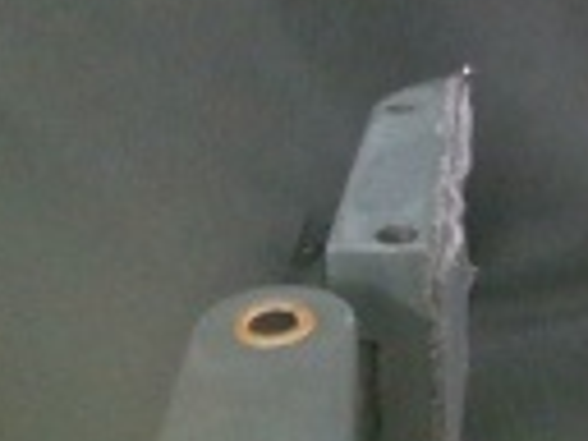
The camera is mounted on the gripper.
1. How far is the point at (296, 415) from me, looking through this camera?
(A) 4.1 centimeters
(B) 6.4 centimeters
(B) 6.4 centimeters
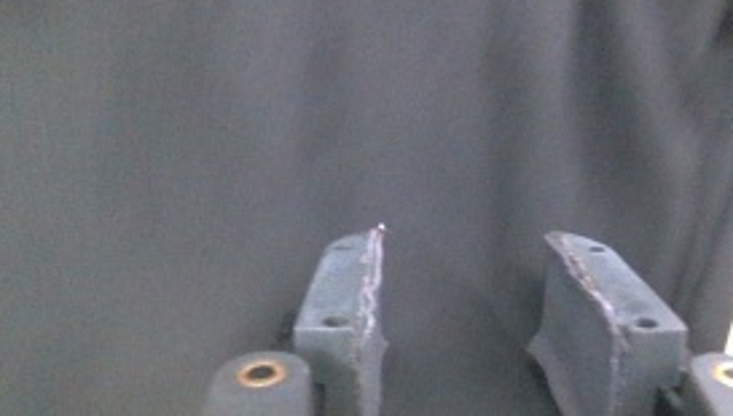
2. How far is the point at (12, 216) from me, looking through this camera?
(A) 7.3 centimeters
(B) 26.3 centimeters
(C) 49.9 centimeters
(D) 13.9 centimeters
(D) 13.9 centimeters
